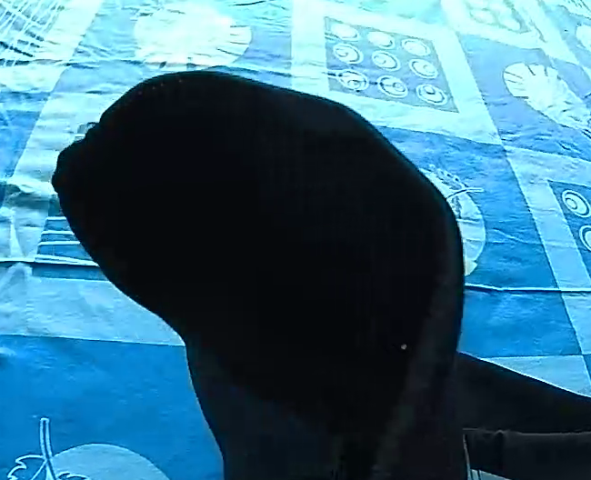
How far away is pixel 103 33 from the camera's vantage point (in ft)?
1.76

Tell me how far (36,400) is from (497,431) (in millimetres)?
276

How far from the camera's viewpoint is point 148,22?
22.14 inches

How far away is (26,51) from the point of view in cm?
49.8

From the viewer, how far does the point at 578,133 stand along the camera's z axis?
606 mm

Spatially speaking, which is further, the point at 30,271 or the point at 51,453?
the point at 30,271

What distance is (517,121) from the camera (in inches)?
23.08

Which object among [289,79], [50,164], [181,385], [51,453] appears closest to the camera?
[51,453]

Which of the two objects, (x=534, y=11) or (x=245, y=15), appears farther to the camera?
(x=534, y=11)

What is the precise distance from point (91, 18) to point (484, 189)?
450 millimetres

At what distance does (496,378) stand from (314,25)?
45.9 centimetres

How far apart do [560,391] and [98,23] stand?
560 millimetres

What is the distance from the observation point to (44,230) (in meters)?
0.37

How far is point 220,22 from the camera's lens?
58.6cm

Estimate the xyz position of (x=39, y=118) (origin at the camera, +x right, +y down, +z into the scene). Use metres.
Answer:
(-0.223, -0.106, 0.439)

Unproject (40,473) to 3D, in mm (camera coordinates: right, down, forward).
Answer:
(-145, 121, 265)

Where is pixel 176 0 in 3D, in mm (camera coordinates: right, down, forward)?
(-147, -277, 602)

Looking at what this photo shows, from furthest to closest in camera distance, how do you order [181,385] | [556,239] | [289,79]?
[289,79]
[556,239]
[181,385]

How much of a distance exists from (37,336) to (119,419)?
0.249 ft

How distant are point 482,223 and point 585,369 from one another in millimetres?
153

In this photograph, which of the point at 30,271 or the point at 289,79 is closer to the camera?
the point at 30,271

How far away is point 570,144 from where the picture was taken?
58.5 cm

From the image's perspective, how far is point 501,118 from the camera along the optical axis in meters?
0.58
